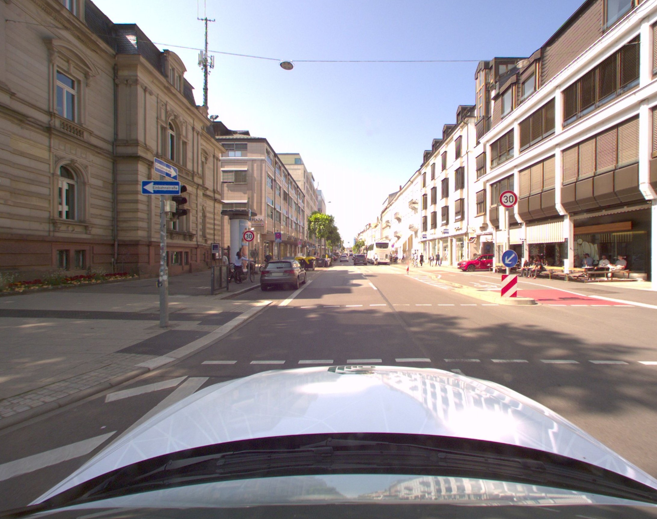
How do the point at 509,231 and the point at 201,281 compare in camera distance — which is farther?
the point at 509,231

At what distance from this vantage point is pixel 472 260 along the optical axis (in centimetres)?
2537

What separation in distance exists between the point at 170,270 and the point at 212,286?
744 centimetres

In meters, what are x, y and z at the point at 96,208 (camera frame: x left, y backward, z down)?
(11.83, -15.86, -2.59)

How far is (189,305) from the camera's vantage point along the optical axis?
30.3ft

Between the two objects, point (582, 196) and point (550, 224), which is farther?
point (550, 224)

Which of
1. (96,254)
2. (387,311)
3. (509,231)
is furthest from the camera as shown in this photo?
(509,231)

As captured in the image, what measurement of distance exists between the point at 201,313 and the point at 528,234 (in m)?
20.8

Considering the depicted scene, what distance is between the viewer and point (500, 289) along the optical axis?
9.58 m

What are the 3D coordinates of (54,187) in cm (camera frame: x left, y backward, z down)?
(1189, -1361, -312)

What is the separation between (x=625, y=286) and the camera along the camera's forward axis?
1235cm

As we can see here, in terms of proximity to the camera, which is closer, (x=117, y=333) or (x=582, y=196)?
(x=117, y=333)

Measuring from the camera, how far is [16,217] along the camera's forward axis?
12.2 m

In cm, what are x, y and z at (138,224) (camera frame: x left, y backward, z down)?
(1046, -1702, -193)

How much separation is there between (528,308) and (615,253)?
12.2 metres

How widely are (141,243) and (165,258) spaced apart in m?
2.81

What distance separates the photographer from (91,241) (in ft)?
50.4

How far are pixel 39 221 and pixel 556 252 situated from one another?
29.5 meters

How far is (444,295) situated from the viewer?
1081 centimetres

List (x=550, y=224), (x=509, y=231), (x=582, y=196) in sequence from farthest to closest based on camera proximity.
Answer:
1. (x=509, y=231)
2. (x=550, y=224)
3. (x=582, y=196)

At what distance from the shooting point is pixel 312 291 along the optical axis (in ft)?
43.1

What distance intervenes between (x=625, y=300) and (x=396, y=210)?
61808 mm

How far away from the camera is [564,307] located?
8.26 meters
